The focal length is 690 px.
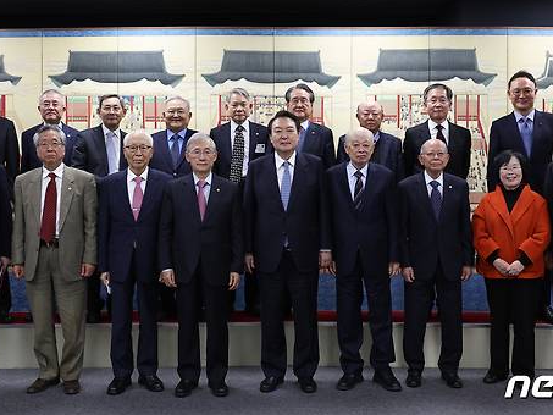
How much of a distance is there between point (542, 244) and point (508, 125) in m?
0.99

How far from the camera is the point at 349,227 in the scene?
422 cm

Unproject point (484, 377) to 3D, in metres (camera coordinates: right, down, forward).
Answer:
(1.38, 1.13, 4.62)

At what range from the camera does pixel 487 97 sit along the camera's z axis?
692 cm

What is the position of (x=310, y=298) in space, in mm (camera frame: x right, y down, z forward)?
(211, 561, 4287)

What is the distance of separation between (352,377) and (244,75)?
362 cm

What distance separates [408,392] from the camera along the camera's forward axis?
4296 millimetres

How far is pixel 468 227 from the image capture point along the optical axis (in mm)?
4346

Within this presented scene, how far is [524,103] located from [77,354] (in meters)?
3.41

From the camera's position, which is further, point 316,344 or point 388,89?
point 388,89

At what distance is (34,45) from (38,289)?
3.48 meters

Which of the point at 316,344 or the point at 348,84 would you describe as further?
the point at 348,84

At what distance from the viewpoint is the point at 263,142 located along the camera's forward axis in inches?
195

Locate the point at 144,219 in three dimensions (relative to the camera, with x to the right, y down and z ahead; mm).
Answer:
(-795, 70, 4181)

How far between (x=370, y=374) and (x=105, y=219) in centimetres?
205

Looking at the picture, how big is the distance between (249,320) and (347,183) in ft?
4.62

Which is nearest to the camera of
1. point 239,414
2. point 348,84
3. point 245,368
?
point 239,414

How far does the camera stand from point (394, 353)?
15.9 ft

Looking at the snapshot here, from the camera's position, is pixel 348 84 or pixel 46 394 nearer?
pixel 46 394

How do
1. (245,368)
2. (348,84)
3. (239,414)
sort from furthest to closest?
(348,84) → (245,368) → (239,414)

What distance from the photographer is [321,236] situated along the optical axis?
425cm

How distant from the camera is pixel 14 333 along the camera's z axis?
16.2 feet

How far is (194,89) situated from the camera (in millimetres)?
6939
